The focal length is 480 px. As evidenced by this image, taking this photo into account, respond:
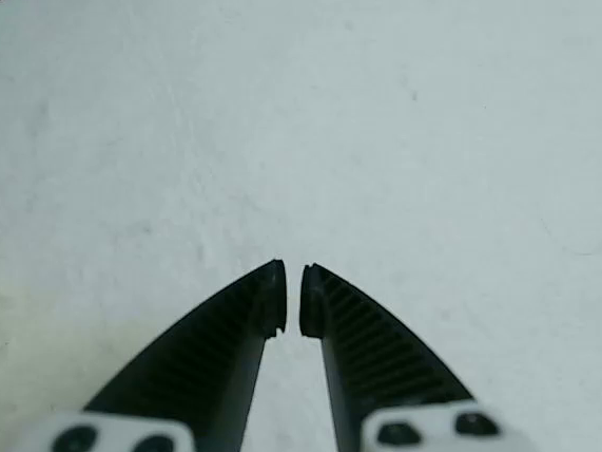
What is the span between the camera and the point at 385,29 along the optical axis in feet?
1.088

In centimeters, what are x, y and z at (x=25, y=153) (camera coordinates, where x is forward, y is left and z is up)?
(30.0, 17.2, 4.5)

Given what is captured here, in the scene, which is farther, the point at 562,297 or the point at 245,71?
the point at 245,71

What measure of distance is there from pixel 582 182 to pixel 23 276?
32.0 cm

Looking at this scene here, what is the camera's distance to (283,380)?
0.239m

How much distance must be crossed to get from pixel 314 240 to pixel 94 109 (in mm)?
171

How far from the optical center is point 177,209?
279mm

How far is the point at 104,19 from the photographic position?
346mm

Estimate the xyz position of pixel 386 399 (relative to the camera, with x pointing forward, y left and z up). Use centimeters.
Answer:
(8.6, -1.5, -3.1)

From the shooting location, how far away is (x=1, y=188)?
0.290 m

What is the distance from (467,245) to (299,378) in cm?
11.5

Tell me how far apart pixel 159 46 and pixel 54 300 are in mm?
183

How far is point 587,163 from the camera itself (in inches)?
11.08

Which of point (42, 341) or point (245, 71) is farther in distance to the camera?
point (245, 71)

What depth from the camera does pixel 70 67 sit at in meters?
0.328

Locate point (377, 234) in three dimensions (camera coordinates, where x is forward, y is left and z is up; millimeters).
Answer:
(269, -43, -5)

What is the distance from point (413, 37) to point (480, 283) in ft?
0.581

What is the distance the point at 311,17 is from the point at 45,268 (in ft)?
0.783

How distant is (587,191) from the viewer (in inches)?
10.79

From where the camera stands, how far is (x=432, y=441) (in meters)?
0.075
